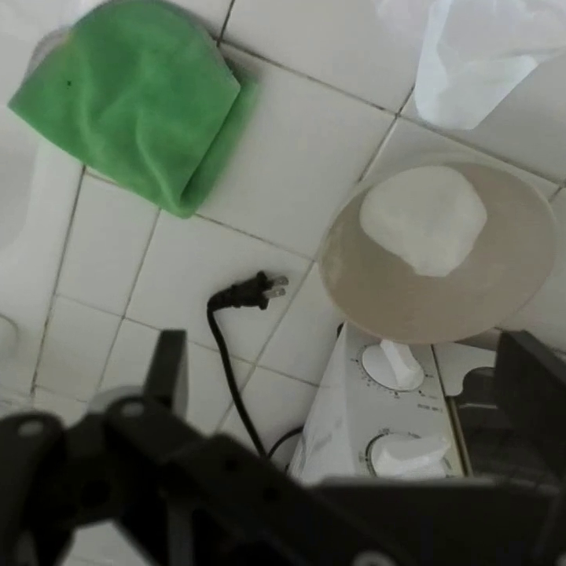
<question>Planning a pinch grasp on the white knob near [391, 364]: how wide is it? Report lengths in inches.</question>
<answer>1.1 inches.</answer>
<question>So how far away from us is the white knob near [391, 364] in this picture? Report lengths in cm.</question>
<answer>35.7 centimeters.</answer>
